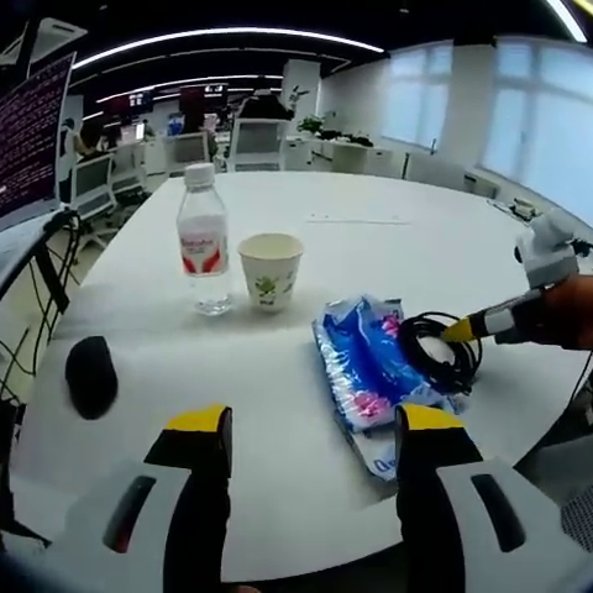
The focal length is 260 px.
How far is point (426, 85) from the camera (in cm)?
260.3
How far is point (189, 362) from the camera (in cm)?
24.6
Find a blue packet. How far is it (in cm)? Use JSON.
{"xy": [358, 371], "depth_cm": 23.5}
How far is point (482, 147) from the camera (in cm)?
211.3
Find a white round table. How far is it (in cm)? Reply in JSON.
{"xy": [405, 241], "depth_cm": 55.4}
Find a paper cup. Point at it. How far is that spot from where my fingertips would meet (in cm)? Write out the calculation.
Where the fingertips would meet: pixel (308, 395), depth ≈ 12.4 cm
Paper cup: pixel (271, 269), depth ≈ 27.9 cm
Forward = object depth − fingertip depth = 27.9 − 12.4 = 15.5 cm
Right of the fingertips ≈ -4.4 cm
Down from the fingertips ≈ -7.7 cm
Total distance = √(forward² + right² + down²) = √(15.5² + (-4.4)² + (-7.7)²) = 17.9 cm
